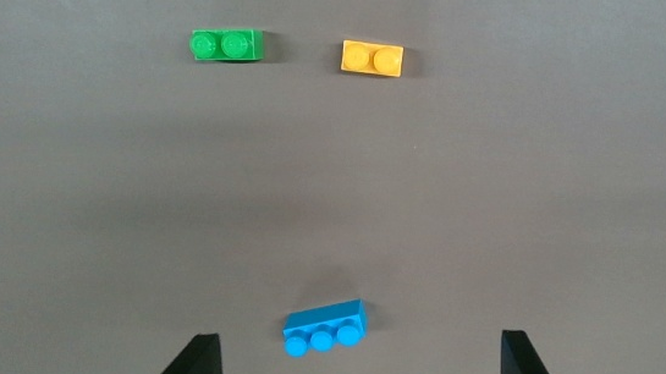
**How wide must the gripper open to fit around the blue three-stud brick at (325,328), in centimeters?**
5.5 cm

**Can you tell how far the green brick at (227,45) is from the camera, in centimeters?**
47.7 cm

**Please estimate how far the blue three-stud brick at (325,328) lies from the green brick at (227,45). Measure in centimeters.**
33.9 cm

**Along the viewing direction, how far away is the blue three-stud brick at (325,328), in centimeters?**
56.4 cm

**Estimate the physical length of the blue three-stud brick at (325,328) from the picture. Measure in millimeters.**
101 mm

